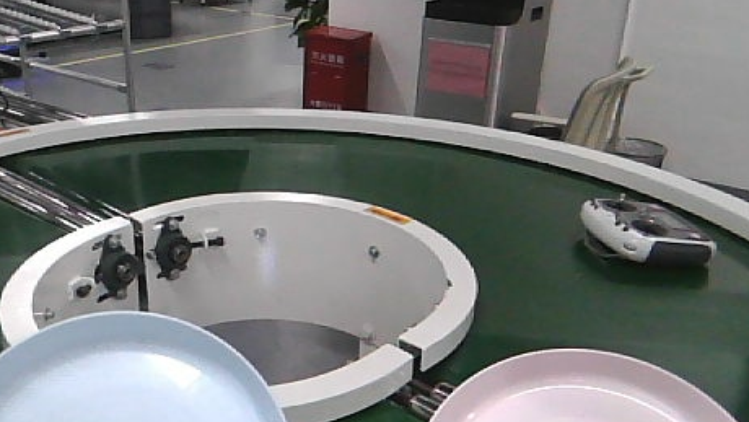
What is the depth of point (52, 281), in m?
1.108
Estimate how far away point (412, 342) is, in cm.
92.9
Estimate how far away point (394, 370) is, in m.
0.879
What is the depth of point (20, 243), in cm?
128.3
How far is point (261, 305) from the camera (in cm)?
141.9
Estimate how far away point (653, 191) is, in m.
1.440
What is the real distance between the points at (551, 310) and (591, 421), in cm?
64.8
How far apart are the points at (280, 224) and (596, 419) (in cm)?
90.9
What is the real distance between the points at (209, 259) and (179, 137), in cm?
54.0
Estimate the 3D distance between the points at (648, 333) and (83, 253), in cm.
78.2
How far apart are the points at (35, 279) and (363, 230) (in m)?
0.520
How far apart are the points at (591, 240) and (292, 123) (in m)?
0.790
